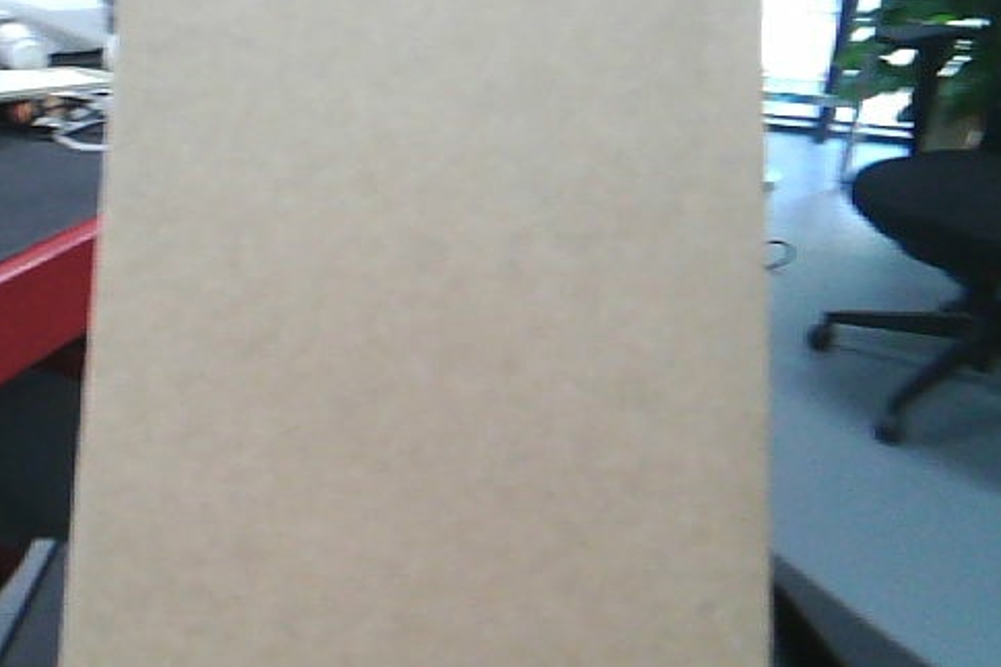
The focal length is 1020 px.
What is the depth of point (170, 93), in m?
0.08
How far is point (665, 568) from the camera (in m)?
0.07
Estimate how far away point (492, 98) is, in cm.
7.8
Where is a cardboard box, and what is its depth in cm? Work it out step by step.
Pixel: (420, 339)
Endpoints: (87, 359), (766, 359)
Size in the image = 766 - 87 = 679 px
Physical size ≈ 5.1 cm
Distance = focal length · physical size / size in the image = 1020 · 5.1 / 679 = 7.7 cm
